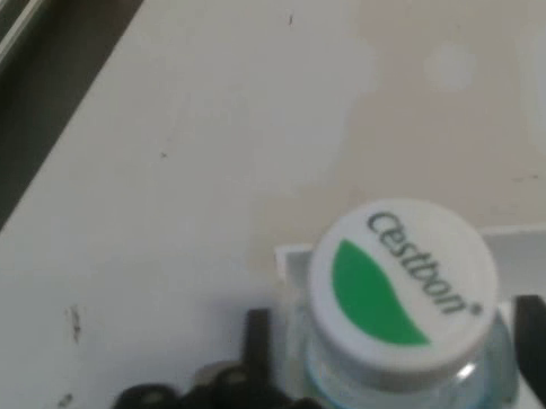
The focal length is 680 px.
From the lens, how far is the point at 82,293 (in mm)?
332

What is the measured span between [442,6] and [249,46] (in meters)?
0.109

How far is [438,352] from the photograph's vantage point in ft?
0.384

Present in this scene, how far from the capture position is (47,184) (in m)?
0.364

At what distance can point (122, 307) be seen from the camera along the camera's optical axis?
12.85 inches

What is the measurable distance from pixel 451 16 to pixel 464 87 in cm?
4.8

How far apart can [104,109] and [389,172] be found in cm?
16.2

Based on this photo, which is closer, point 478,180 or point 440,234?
point 440,234

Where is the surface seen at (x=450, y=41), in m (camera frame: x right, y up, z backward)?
(0.096, 0.088, -0.372)

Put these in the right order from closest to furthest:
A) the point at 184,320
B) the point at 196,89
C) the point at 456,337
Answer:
the point at 456,337 < the point at 184,320 < the point at 196,89

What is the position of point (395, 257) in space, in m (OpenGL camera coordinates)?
(0.023, -0.010, -0.126)

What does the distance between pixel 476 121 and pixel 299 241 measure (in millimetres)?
109

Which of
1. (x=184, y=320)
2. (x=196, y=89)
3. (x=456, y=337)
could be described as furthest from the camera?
(x=196, y=89)

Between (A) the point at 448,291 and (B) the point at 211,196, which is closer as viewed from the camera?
(A) the point at 448,291

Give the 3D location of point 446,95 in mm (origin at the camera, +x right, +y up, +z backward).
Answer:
(90, 57, -357)

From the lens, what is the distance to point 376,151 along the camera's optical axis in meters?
0.347

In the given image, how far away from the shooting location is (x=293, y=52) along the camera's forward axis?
0.383 m

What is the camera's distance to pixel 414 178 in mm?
336

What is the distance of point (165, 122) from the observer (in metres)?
0.372

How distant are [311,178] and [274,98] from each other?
0.178ft

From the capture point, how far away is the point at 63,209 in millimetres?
356
